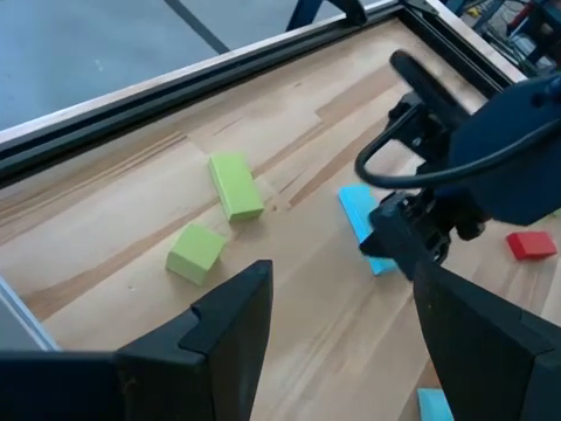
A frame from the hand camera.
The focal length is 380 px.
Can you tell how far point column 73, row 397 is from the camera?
about 0.037 metres
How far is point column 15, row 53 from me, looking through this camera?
about 1.397 metres
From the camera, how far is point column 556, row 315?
about 0.390 metres
